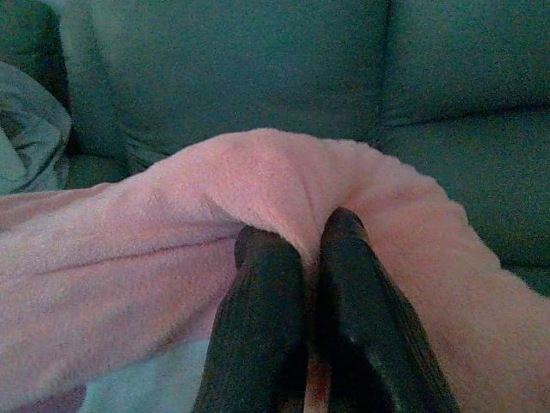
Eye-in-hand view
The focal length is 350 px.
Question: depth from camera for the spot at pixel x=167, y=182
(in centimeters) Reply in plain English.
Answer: The camera is 10.3 cm from the spot at pixel x=167, y=182.

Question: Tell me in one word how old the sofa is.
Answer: Unknown

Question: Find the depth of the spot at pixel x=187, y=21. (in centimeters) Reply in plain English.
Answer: Looks like 49.8 cm.

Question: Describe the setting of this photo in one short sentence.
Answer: It looks like an indoor spot at a dark teal sofa.

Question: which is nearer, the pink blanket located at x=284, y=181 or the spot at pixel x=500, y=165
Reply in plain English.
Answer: the pink blanket located at x=284, y=181

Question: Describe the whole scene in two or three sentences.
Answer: Two dark gripper fingers reach in from the bottom of the view and press into or hold a soft pink blanket, which bunches up around their tips. Behind it is a dark teal sofa, with a greyish piece of fabric or a cushion at the left edge. The photo is dim and a little grainy.

